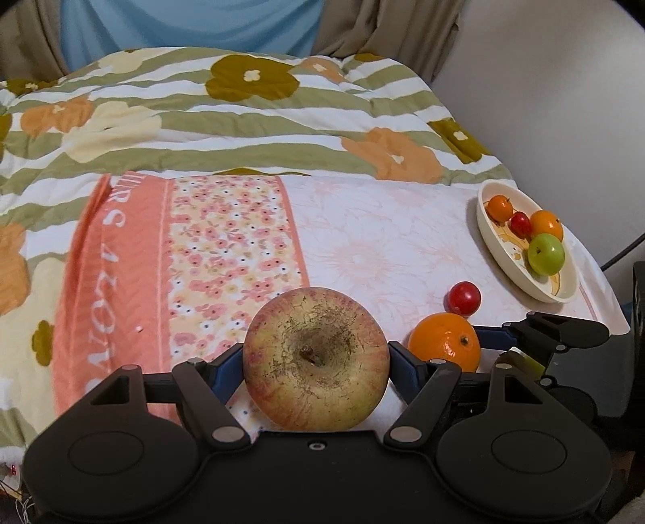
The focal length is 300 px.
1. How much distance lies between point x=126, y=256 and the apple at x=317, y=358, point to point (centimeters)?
Roughly 17.4 cm.
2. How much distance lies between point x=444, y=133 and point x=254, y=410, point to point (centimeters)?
Roughly 104.3 cm.
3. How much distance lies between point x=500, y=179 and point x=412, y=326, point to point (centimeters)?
Roughly 76.4 cm.
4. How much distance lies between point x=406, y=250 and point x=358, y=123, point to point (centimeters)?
Roughly 59.4 cm.
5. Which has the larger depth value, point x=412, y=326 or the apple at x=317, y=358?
Point x=412, y=326.
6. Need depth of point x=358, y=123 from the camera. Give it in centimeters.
Roughly 73.0 cm.
